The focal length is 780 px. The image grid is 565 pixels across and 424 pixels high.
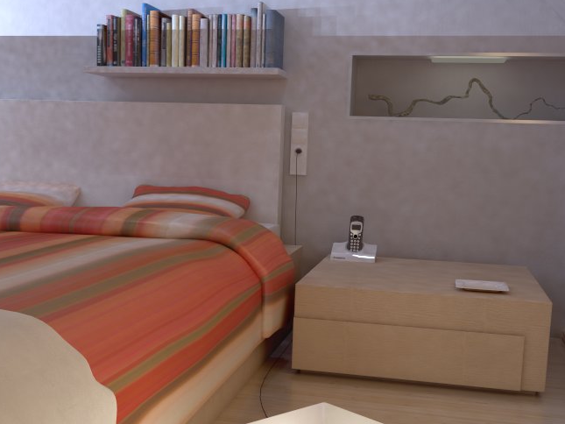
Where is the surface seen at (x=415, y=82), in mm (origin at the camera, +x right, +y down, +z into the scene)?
(641, -621, 3815)

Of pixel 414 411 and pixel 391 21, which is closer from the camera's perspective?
pixel 414 411

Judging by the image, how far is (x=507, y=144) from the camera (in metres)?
3.46

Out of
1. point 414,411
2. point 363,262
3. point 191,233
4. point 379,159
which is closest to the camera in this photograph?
point 414,411

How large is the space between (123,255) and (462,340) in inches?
47.0

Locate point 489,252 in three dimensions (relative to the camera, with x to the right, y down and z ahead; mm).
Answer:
(926, 184, 3510)

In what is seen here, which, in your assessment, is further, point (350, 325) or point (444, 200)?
point (444, 200)

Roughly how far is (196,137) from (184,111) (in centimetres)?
13

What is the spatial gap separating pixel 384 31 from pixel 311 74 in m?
0.37

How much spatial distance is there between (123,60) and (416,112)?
4.65ft

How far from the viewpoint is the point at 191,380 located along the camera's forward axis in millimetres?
1789

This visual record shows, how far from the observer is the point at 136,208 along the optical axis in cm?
286

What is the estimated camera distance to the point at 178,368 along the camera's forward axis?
67.1 inches

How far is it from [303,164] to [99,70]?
103cm

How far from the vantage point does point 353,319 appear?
2.70 metres

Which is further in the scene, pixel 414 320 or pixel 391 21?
pixel 391 21

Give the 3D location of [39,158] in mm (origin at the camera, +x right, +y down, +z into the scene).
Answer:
(-1194, -265, 3808)

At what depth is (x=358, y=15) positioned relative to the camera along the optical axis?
3.55m

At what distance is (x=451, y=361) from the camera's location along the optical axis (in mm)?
2635

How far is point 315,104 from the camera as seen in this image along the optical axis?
11.9 feet

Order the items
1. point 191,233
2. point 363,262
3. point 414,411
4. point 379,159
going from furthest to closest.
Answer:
point 379,159 → point 363,262 → point 191,233 → point 414,411

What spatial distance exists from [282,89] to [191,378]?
2.10m

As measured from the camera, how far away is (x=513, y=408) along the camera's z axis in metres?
2.48
